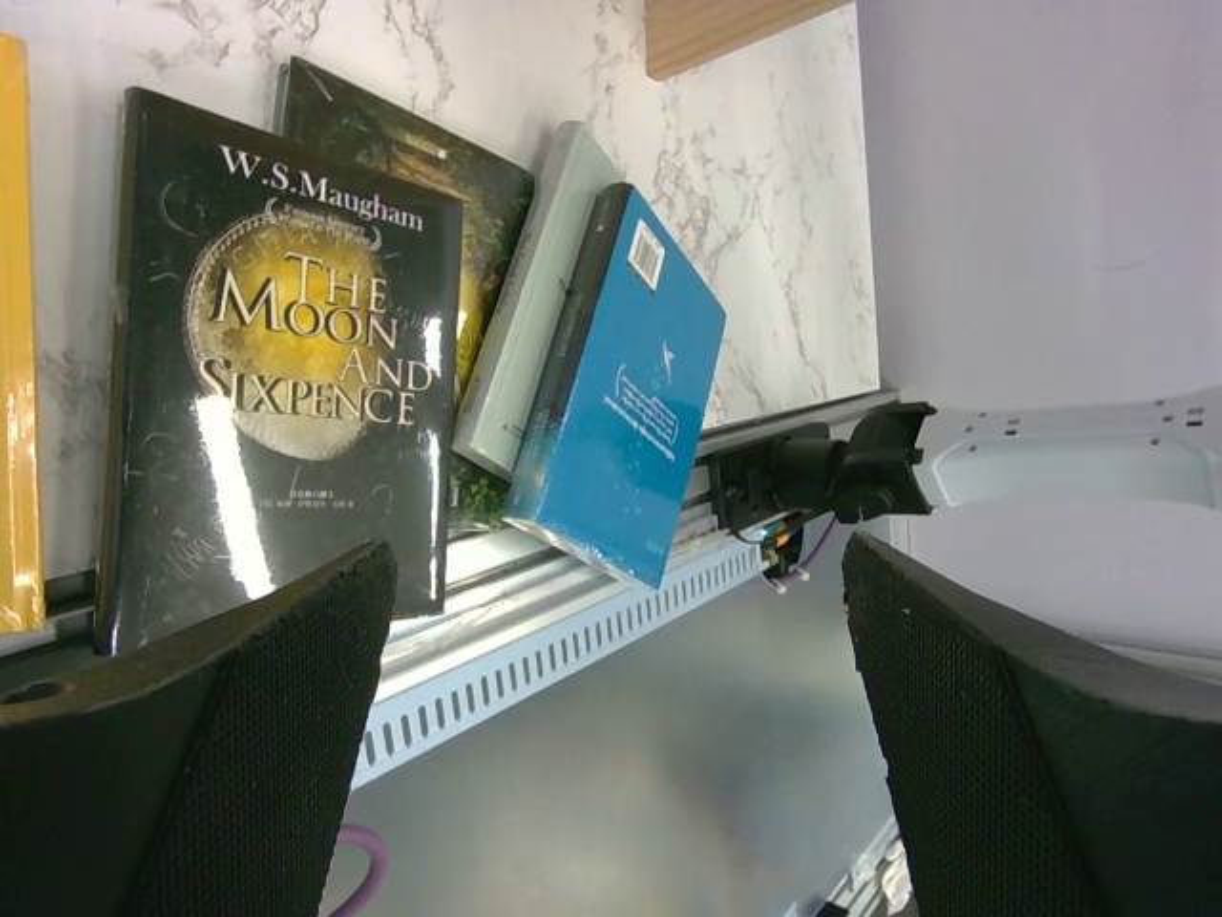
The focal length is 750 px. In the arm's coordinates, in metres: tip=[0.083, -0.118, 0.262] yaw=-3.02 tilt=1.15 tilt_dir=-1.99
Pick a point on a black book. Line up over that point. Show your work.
Black book: at (281, 373)
Going straight down, the gripper lands at: (196, 516)
Gap right in the picture ≈ 0.034 m
Gap up in the picture ≈ 0.060 m
Picture right, in the arm's axes = (cos(yaw), sin(yaw)) = (cos(-3.02), sin(-3.02)) = (-0.993, -0.121)
Picture up, in the arm's axes = (-sin(yaw), cos(yaw)) = (0.121, -0.993)
Move = gap right × picture right + gap up × picture up = 0.034 × (-0.993, -0.121) + 0.060 × (0.121, -0.993) = (-0.027, -0.064) m
Goal = tip + move = (0.083, -0.118) + (-0.027, -0.064) = (0.056, -0.182) m
Length of the move = √((-0.027)² + (-0.064)²) = 0.069 m
Lined up already (within 0.02 m)? 0.069 ≥ 0.02, so no
